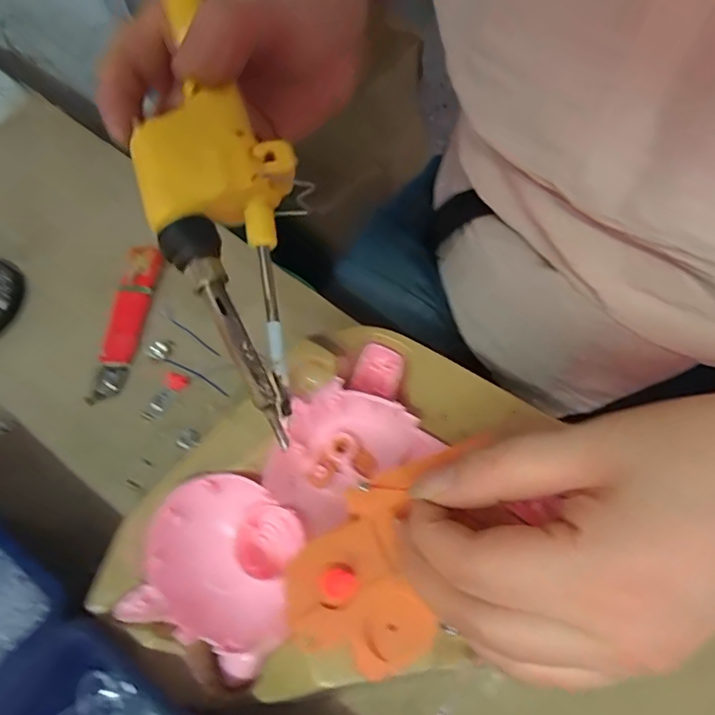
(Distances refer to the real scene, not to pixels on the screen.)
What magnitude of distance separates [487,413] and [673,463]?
110 mm

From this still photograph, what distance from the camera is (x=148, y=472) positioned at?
281mm

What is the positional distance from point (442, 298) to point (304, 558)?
255 mm

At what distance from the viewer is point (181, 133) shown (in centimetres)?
17.5

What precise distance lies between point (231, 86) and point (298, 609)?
178mm

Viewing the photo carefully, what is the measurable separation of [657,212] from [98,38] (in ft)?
2.361

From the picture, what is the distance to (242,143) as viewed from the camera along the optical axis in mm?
177

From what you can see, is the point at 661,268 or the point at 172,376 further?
the point at 172,376

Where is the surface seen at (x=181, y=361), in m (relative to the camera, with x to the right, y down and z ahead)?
(-0.103, 0.002, 0.307)

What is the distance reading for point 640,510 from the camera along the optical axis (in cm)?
13.2

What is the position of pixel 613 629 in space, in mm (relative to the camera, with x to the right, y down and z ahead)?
(63, 67, 128)

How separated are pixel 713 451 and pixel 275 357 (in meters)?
0.128

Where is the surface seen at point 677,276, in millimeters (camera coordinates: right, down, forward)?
(147, -37, 240)

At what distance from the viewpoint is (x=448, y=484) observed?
0.546 feet

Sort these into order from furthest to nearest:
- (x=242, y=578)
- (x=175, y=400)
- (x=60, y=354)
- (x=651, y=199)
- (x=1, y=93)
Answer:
(x=1, y=93) → (x=60, y=354) → (x=175, y=400) → (x=242, y=578) → (x=651, y=199)

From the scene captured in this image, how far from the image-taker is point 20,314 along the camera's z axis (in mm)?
334

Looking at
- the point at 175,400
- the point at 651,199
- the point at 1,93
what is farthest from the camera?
the point at 1,93

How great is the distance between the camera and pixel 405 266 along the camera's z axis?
409mm

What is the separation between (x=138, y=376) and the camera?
306mm

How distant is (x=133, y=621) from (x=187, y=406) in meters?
0.117

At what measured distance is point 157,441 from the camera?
0.942 ft

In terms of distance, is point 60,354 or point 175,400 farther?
point 60,354

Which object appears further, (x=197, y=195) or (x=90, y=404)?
(x=90, y=404)
